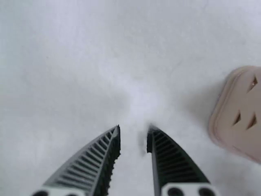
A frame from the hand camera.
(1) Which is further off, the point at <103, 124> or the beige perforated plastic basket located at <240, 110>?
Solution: the point at <103, 124>
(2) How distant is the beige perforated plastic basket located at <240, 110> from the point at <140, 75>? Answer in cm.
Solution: 7.8 cm
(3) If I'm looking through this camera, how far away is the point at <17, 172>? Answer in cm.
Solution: 16.2 cm
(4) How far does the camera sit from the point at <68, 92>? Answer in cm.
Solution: 15.8 cm
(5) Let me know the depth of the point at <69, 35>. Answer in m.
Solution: 0.156 m
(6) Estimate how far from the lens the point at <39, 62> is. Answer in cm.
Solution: 15.6 cm
